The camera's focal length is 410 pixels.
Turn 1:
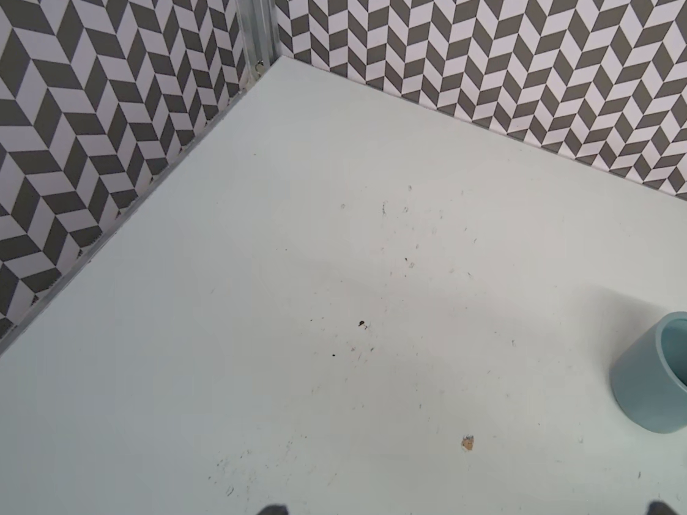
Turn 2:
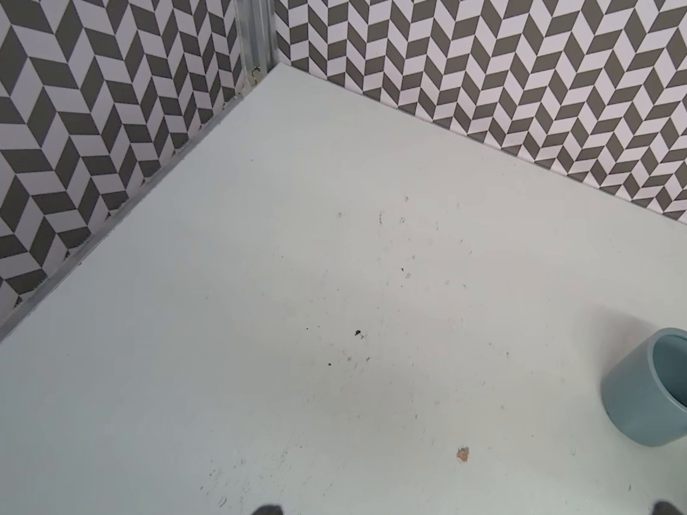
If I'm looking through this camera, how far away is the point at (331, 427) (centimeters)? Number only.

31.4

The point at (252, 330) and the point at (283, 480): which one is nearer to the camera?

point at (283, 480)

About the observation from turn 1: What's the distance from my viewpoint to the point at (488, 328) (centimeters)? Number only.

35.7

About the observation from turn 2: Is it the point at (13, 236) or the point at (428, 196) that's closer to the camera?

point at (13, 236)

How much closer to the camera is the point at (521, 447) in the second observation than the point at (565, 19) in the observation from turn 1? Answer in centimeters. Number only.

11.8

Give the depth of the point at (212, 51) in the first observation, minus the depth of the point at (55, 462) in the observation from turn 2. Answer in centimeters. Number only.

23.0

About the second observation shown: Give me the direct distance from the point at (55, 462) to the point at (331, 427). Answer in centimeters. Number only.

16.8

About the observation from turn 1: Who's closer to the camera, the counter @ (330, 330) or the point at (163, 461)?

point at (163, 461)

